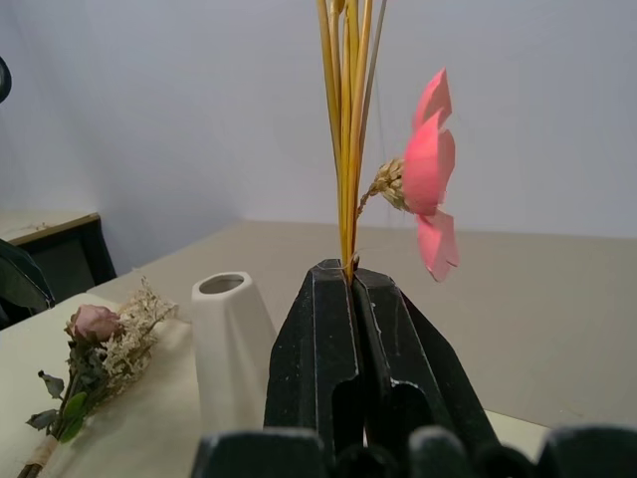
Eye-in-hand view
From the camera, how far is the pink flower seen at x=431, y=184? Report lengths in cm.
7.4 cm

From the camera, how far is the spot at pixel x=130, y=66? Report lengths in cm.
88.1 cm

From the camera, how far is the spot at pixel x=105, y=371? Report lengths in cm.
35.2 cm

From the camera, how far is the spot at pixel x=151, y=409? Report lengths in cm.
36.5 cm

